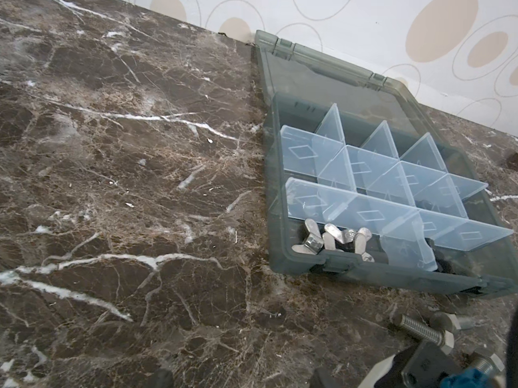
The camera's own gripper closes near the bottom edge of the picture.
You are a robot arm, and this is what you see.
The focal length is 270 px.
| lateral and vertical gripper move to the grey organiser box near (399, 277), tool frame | right 15.3 cm; down 6.5 cm |
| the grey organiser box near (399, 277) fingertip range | 22.3 cm |
